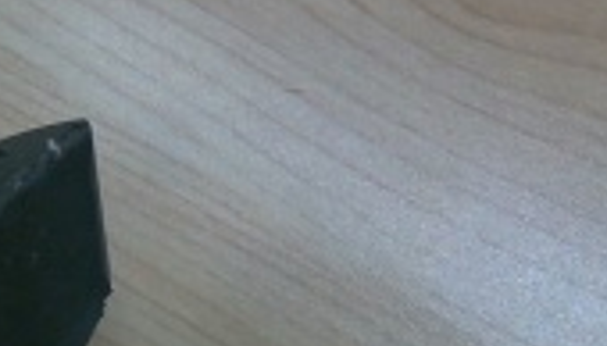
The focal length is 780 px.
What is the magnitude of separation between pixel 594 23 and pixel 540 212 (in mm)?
36

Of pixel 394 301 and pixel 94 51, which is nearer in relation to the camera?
pixel 394 301

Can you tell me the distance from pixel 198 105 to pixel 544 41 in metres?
0.059

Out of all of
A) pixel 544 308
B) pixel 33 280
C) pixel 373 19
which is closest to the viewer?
pixel 33 280

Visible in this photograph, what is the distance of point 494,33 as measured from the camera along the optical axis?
0.422 ft

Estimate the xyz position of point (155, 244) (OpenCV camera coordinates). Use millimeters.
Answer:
(-22, 10, 122)

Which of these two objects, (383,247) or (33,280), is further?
(383,247)

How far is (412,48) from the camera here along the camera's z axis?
0.426 feet

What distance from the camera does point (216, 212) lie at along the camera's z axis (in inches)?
4.85

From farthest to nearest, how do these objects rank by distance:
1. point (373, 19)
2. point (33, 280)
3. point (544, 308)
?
point (373, 19) → point (544, 308) → point (33, 280)

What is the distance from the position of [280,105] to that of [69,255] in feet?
0.171

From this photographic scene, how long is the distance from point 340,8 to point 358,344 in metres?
0.058

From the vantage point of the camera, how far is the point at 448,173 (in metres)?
0.120

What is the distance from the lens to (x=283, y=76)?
0.131 metres

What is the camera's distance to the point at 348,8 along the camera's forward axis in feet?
0.442

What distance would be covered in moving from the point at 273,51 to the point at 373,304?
0.047 meters

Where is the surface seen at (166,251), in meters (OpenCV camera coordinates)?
(-0.020, 0.011, 0.122)

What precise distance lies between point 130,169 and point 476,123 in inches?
2.18

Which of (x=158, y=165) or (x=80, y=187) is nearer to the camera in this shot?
(x=80, y=187)

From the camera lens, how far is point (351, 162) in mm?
123

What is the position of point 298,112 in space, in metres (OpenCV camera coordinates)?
(-0.001, -0.010, 0.128)

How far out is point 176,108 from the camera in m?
0.131

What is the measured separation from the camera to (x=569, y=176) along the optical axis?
0.384 feet
